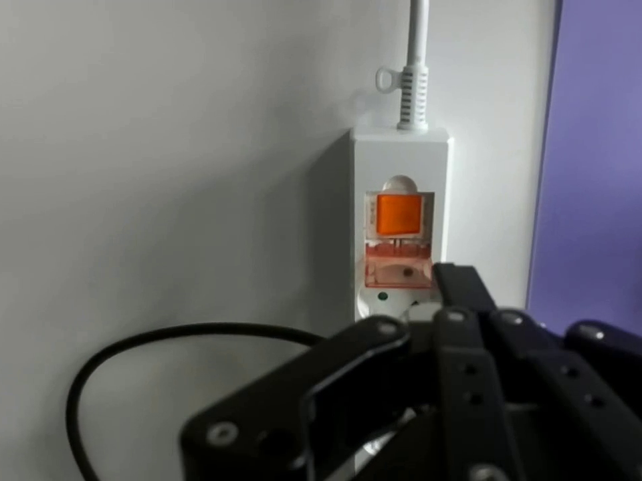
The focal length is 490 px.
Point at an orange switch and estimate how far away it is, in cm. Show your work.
Position in the image: (400, 208)
Opposite edges: (376, 215), (421, 215)
Apparent size = 421 - 376 = 45 px
True size ~ 2.2 cm
Distance = focal length * true size / apparent size = 490 * 2.2 / 45 = 24.0 cm
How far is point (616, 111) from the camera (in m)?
0.256
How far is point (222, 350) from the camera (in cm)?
31.7
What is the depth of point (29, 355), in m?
0.322
